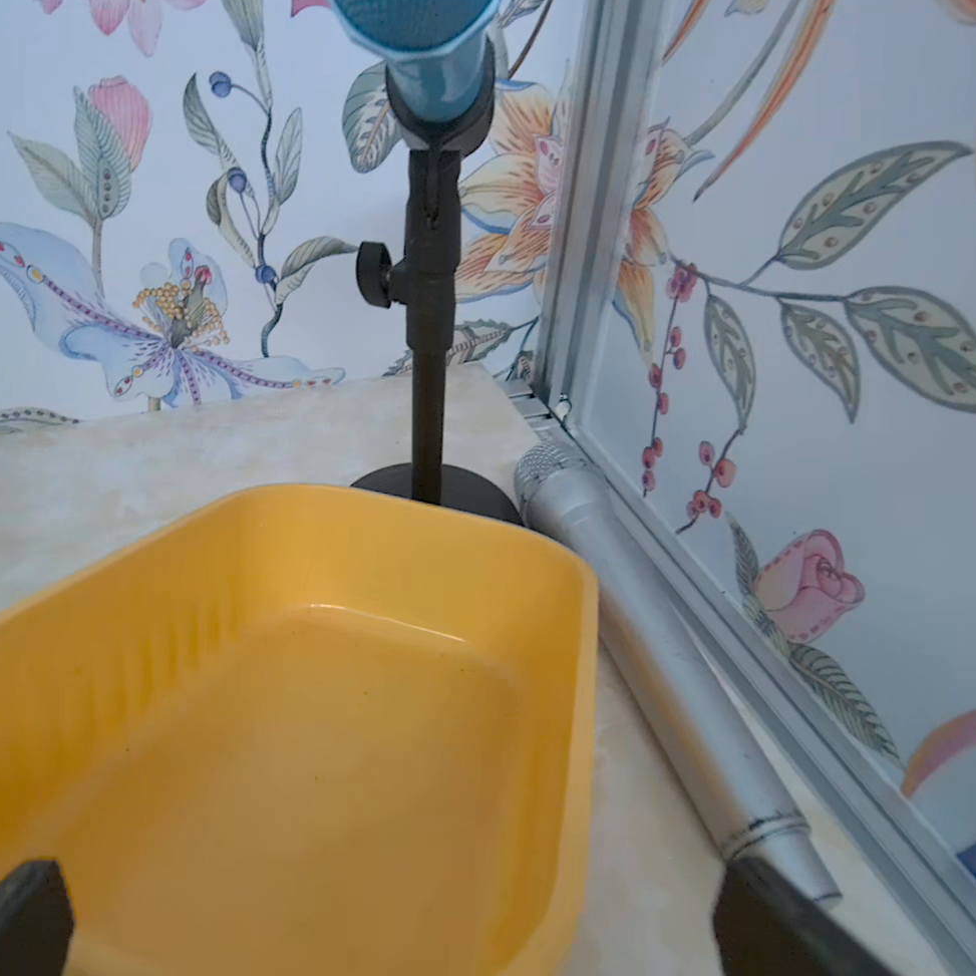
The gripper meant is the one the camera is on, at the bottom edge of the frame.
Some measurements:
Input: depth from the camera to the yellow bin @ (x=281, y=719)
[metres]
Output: about 0.282 meters
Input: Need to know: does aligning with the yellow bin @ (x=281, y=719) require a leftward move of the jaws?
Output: yes
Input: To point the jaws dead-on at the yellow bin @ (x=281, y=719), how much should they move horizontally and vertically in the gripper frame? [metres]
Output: left 0.047 meters, down 0.106 meters
